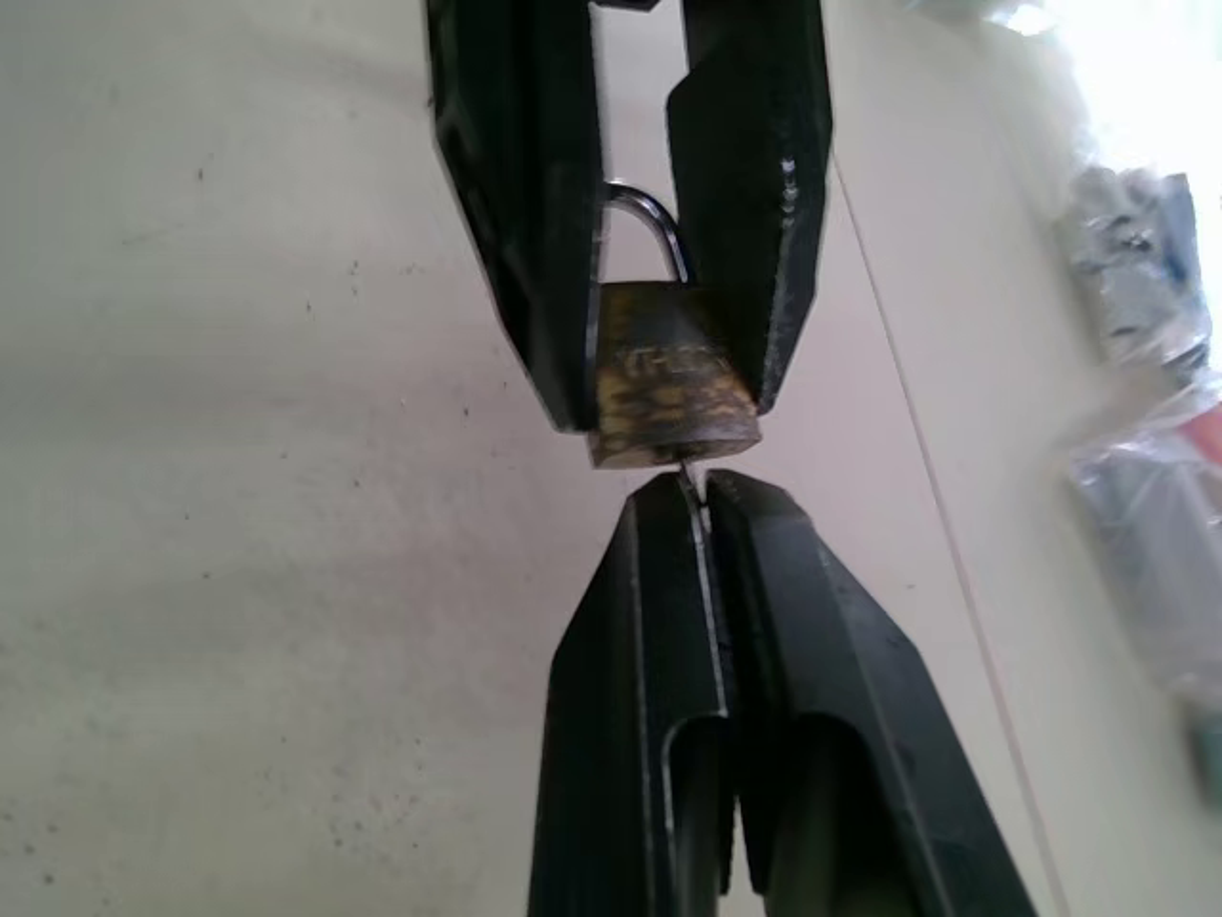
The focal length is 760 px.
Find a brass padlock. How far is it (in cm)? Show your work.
Pixel: (673, 400)
Endpoints: (596, 374), (737, 374)
Apparent size = 737 - 596 = 141 px
Actual size: about 1.9 cm
Distance = focal length * actual size / apparent size = 760 * 1.9 / 141 = 10.2 cm
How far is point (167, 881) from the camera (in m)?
0.117
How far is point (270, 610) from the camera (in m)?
0.140
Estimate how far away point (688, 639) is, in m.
0.065
